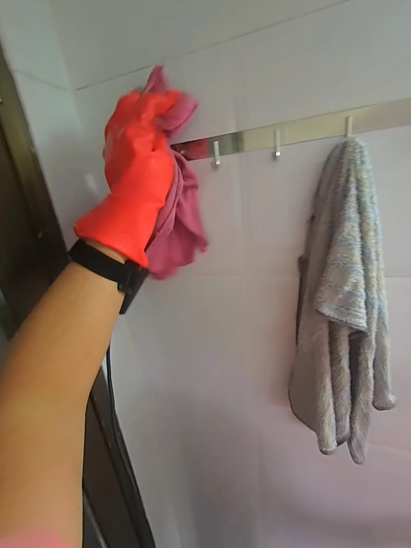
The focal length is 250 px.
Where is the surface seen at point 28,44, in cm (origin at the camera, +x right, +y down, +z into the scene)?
(-22.4, -29.0, 31.0)

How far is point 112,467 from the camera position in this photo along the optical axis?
46.9 centimetres

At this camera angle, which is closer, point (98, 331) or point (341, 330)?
point (98, 331)

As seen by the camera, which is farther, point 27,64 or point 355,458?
point 355,458

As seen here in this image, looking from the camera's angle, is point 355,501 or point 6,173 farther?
point 355,501

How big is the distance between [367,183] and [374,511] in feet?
3.725

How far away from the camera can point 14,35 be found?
29.7 centimetres

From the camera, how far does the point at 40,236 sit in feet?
1.089

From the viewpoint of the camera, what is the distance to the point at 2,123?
0.289m

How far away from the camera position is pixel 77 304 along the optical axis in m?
0.230

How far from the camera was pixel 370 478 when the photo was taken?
875mm

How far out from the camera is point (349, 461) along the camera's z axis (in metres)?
0.891

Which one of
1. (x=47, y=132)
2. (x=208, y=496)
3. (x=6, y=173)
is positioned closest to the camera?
(x=6, y=173)

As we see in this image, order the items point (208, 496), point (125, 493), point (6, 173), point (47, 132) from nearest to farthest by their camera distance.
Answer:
point (6, 173) < point (47, 132) < point (125, 493) < point (208, 496)

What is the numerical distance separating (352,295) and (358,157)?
150mm

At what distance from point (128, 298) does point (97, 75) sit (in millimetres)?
362

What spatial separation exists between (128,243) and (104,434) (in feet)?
1.274

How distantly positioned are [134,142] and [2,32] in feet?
0.738

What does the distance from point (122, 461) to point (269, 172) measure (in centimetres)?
59.9

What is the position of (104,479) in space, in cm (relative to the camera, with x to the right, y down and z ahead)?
(-18.3, 37.3, 44.6)

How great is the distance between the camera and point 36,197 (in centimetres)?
33.0

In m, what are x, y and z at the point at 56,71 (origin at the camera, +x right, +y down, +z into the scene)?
(-0.209, -0.284, 0.345)

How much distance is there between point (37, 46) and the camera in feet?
1.051
